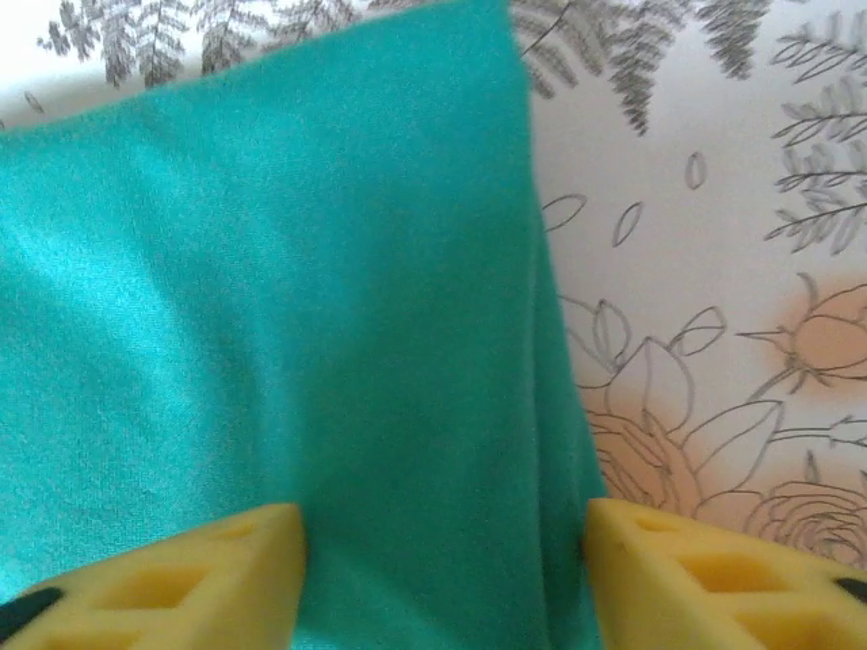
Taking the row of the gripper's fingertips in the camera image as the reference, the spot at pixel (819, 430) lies above it.
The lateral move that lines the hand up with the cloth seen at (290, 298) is 2.8 centimeters to the left.
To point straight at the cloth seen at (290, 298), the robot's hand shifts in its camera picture up.
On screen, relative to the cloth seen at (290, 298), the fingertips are lower.
